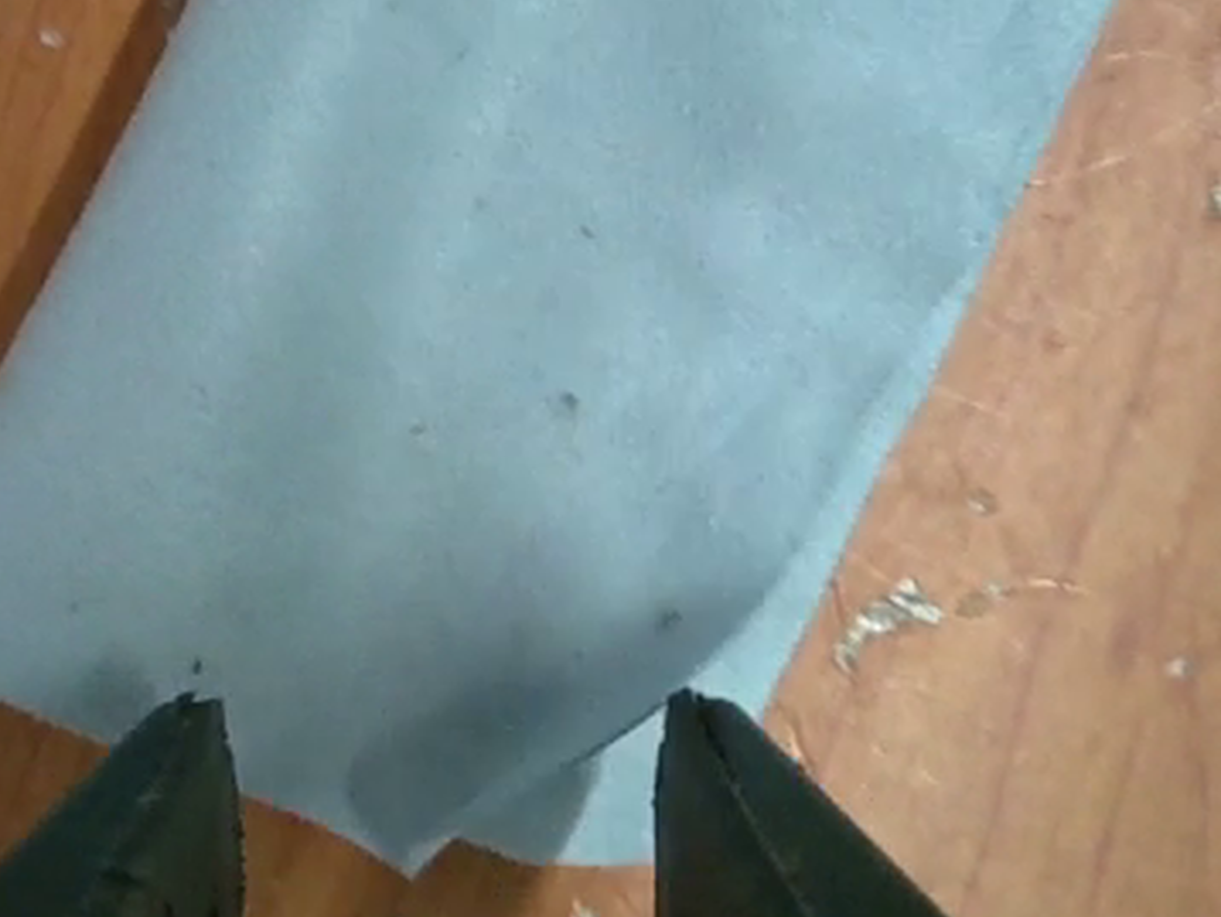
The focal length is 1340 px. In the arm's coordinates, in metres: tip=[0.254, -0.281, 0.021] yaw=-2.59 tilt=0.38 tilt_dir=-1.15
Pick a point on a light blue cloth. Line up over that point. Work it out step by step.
Light blue cloth: pixel (479, 352)
Spot straight below the gripper: (437, 729)
Error right in the picture ~ 0.003 m
Error up in the picture ~ 0.030 m
Picture right, in the arm's axes = (cos(yaw), sin(yaw)) = (cos(-2.59), sin(-2.59)) = (-0.852, -0.524)
Picture up, in the arm's axes = (-sin(yaw), cos(yaw)) = (0.524, -0.852)
Move = error right * picture right + error up * picture up = 0.003 * (-0.852, -0.524) + 0.030 * (0.524, -0.852) = (0.013, -0.027) m
New position = tip + move = (0.254, -0.281) + (0.013, -0.027) = (0.267, -0.308) m
Length of the move = sqrt(0.013**2 + (-0.027)**2) = 0.030 m
Lined up before moving (within 0.02 m)? 0.030 >= 0.02, so no
